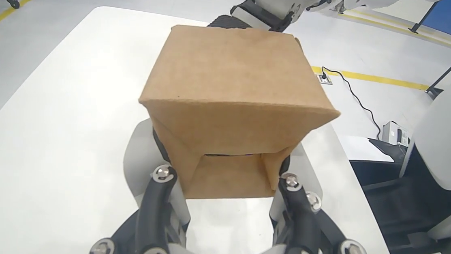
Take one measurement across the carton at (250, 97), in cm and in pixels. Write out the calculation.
Physical size ≈ 8.1 cm
Opposite edges: (160, 141), (311, 68)
Size in the image = √((311 − 160)² + (141 − 68)²) = 168 px
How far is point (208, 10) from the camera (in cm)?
210.3
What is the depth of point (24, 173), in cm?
23.1
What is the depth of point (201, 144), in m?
0.09
